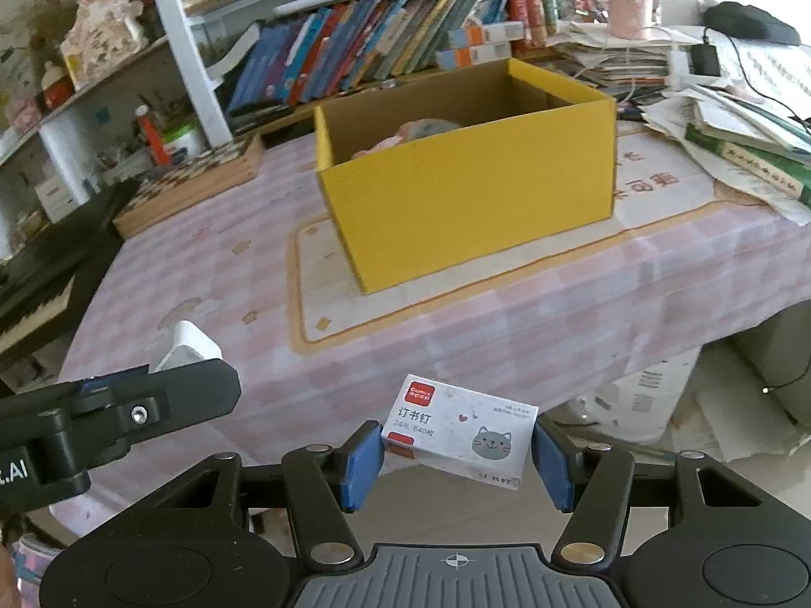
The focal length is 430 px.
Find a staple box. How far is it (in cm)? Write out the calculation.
Pixel: (464, 431)
Opposite edges: (389, 412), (529, 450)
Span in pixels = √((529 − 389)² + (450 − 412)²) = 145 px
Real span ≈ 4.8 cm
Depth = focal length × real span / span in pixels = 430 × 4.8 / 145 = 14.2 cm
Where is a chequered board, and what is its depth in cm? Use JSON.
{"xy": [195, 182], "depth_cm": 56.8}
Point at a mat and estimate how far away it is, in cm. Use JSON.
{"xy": [321, 297], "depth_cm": 35.9}
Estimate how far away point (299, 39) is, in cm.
64.7
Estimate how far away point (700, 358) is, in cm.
106.1
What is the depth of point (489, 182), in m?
0.31
